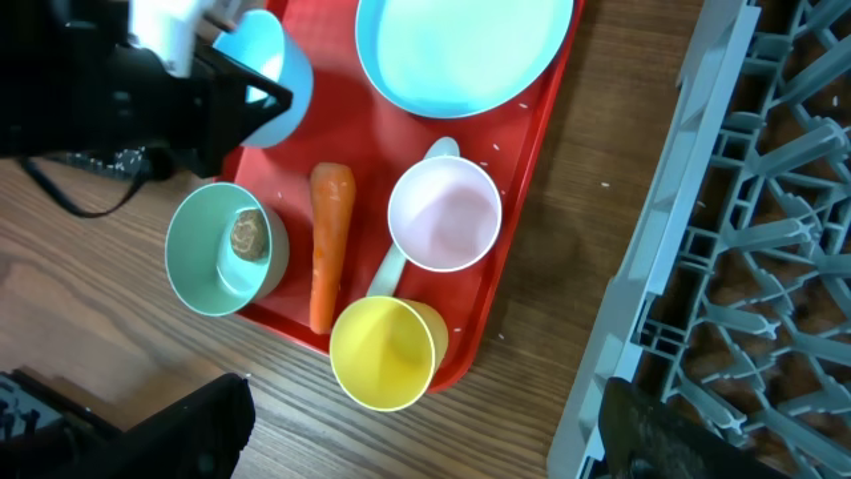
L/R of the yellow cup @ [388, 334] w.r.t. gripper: left
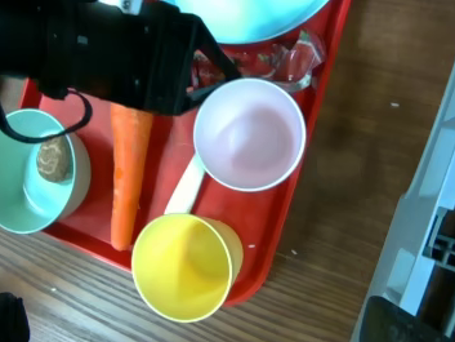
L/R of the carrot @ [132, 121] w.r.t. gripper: left
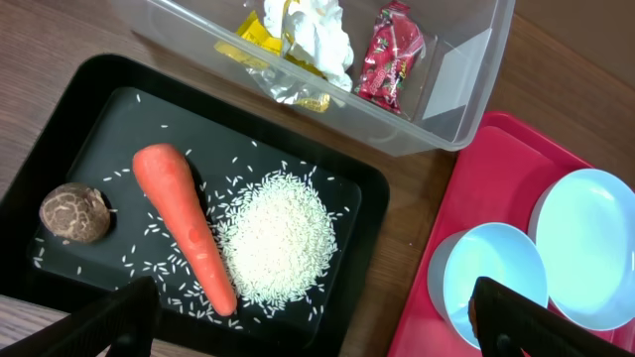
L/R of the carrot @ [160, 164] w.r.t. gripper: left
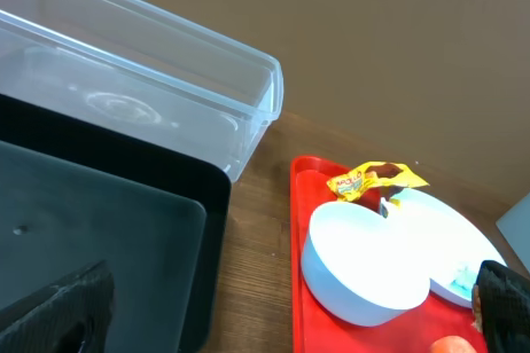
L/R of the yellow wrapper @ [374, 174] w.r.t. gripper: right
